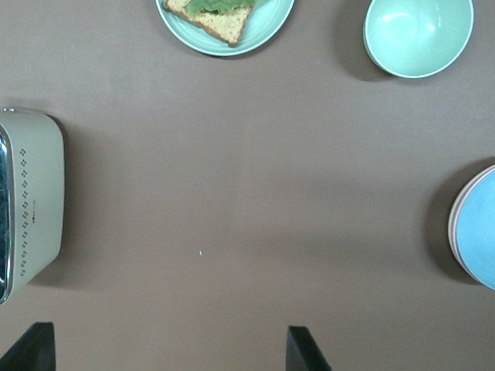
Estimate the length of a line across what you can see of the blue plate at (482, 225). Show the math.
Physical size ≈ 16.7 cm
Edges: (482, 171), (482, 284)
Apparent size = 284 − 171 = 113 px
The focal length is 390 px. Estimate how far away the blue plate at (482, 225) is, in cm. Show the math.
Depth = focal length × physical size ÷ apparent size = 390 × 16.7 ÷ 113 = 57.6 cm
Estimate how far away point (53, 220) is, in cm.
58.6
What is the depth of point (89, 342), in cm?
68.5
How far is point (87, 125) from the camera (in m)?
0.612
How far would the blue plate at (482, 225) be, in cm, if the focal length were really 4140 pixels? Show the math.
Depth = focal length × physical size ÷ apparent size = 4140 × 16.7 ÷ 113 = 611.8 cm
